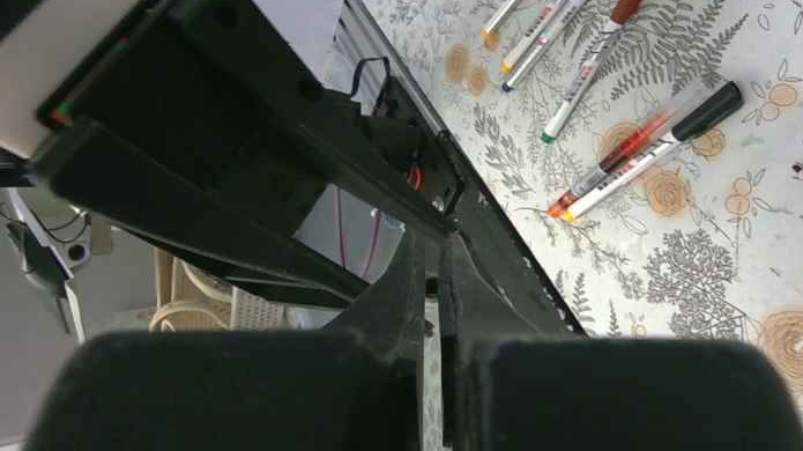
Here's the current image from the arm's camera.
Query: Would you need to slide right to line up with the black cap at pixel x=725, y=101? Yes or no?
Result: yes
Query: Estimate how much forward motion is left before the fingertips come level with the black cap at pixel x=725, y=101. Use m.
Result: 0.123 meters
